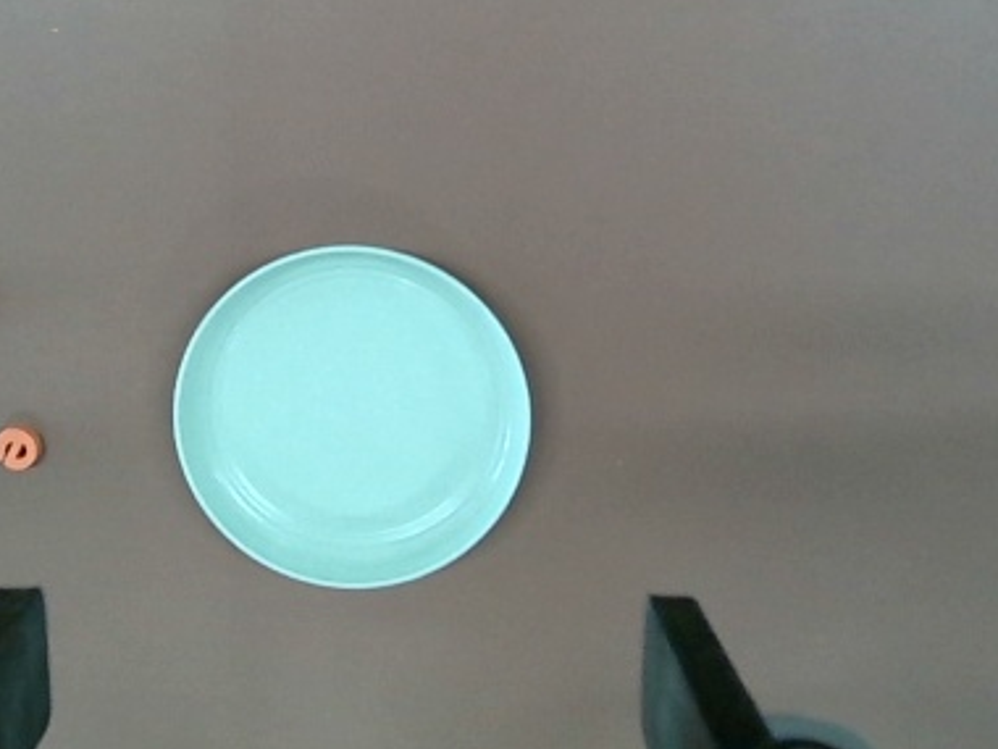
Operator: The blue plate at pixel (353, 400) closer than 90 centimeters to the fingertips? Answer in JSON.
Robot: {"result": true}
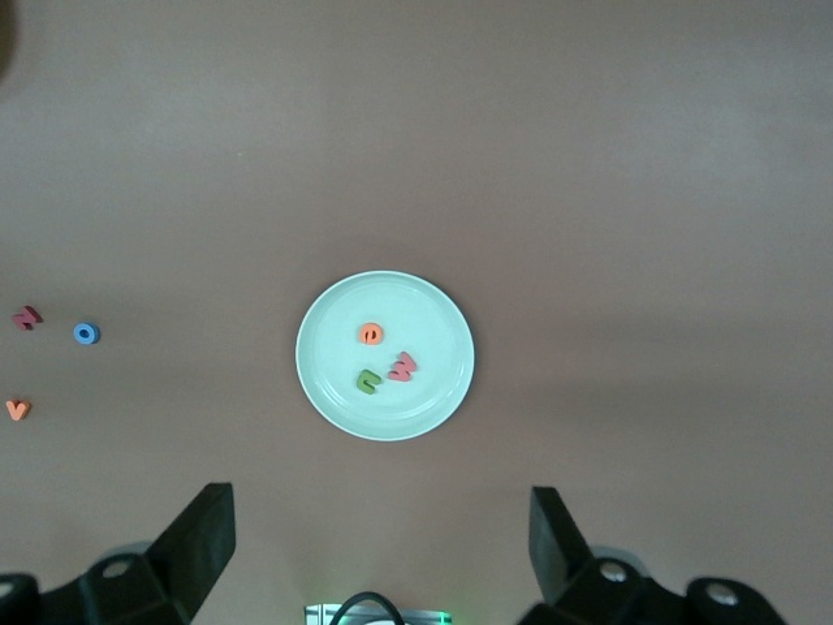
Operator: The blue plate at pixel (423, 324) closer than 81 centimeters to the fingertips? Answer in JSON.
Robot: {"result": true}
